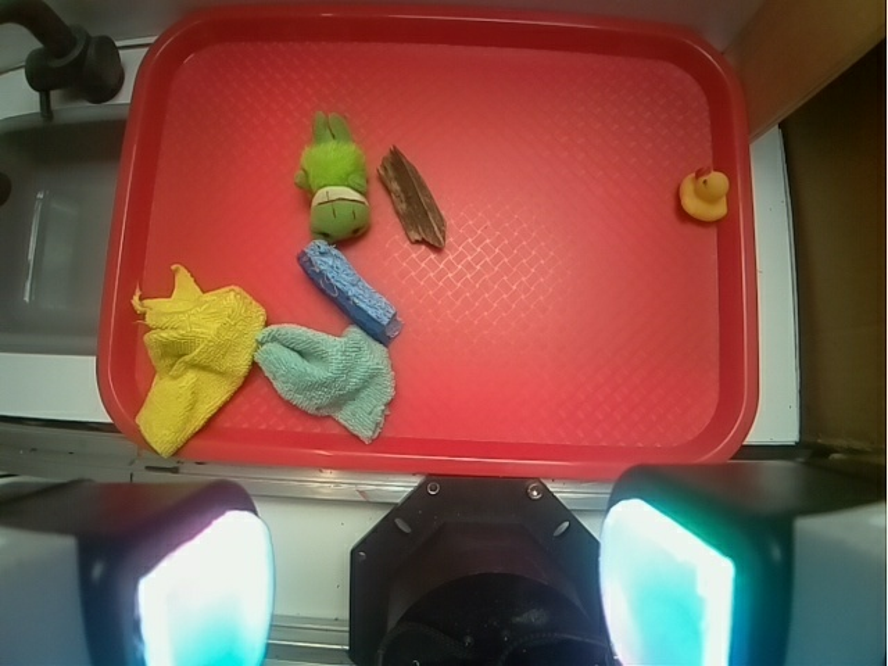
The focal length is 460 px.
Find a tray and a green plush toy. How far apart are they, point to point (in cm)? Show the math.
Tray: at (583, 361), depth ≈ 28.2 cm
Green plush toy: at (330, 175), depth ≈ 26.3 cm
Offset across the image ≈ 18.7 cm
Depth offset = 28.2 - 26.3 = 1.9 cm
Total distance = √(offset across the image² + depth offset²) = √(18.7² + 1.9²) = 18.8 cm
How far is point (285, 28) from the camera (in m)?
0.292
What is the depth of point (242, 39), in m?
0.299
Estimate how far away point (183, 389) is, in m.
0.271
